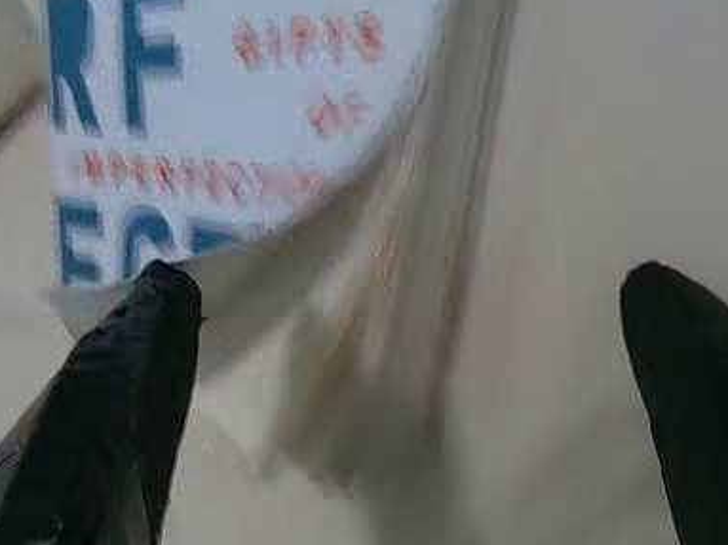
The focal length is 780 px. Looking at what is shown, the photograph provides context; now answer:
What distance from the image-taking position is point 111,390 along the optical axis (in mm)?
77

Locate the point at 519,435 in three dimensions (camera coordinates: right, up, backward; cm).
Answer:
(2.5, -2.6, -12.7)

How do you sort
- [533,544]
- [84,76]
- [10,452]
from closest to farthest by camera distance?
[10,452]
[533,544]
[84,76]

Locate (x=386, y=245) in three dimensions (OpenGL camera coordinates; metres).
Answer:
(0.004, 0.004, -0.130)

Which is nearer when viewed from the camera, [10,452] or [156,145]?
[10,452]

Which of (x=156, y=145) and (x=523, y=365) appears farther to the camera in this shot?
(x=156, y=145)

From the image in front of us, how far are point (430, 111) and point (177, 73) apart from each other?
7.0 cm

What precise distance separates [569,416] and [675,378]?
31 millimetres

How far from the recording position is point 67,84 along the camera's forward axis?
0.206 m

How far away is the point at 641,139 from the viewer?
0.395 feet

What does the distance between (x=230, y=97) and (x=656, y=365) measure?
9.7 centimetres

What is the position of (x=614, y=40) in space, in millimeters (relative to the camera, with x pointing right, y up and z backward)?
(40, 37, -125)

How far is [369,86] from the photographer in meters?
0.130

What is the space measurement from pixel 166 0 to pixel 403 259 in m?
0.086

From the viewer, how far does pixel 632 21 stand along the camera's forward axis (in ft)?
0.407

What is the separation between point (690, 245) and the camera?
113mm

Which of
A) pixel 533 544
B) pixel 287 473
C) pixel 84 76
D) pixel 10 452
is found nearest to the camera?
pixel 10 452

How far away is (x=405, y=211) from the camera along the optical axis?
0.424 ft

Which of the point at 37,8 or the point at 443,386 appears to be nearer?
the point at 443,386

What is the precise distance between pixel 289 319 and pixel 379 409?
23 mm

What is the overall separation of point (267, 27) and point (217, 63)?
0.057 feet

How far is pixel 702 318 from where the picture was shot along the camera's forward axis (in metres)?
0.093

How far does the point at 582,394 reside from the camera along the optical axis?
0.398ft
